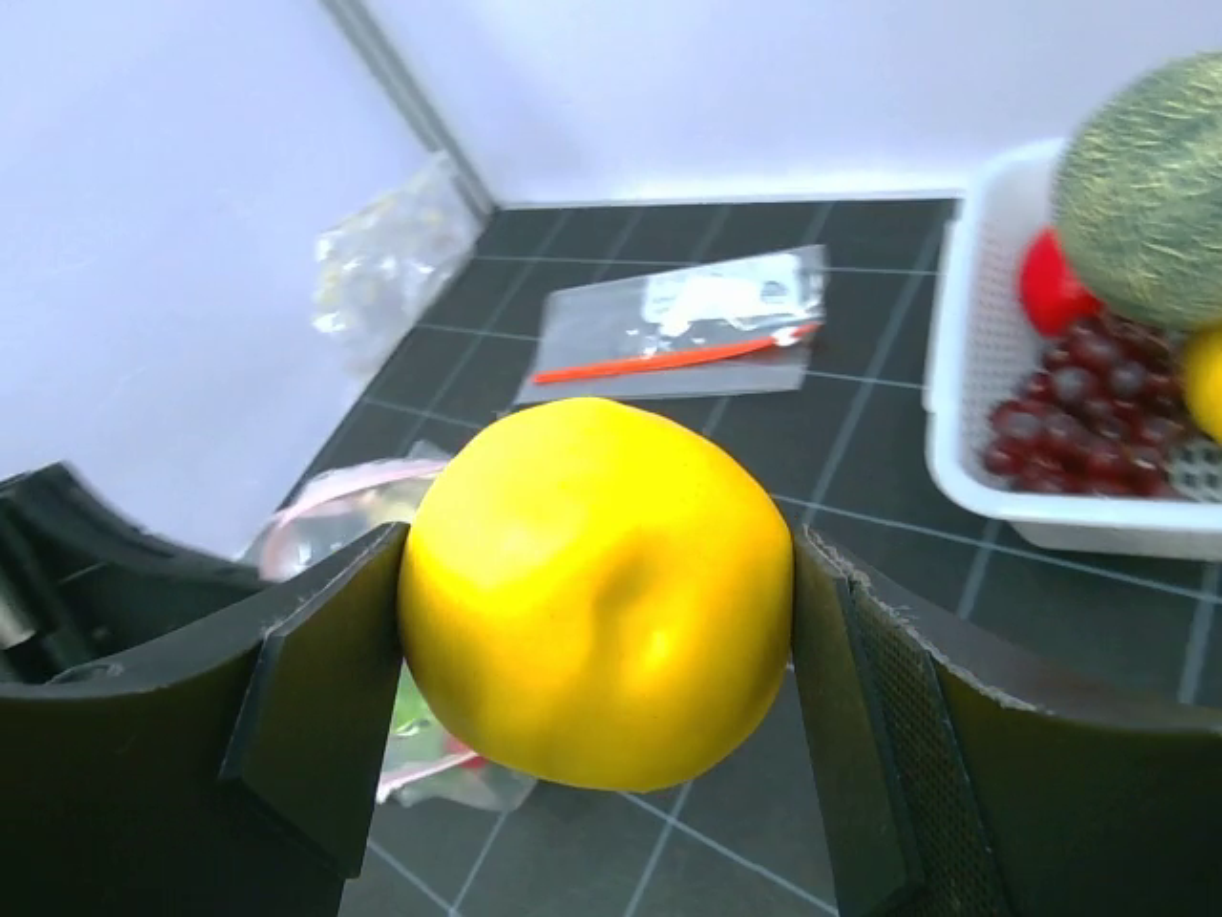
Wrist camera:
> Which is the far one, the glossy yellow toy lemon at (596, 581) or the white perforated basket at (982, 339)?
white perforated basket
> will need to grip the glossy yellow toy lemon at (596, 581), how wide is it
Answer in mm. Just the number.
67
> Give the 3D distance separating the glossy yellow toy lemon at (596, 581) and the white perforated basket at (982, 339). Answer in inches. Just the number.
14.8
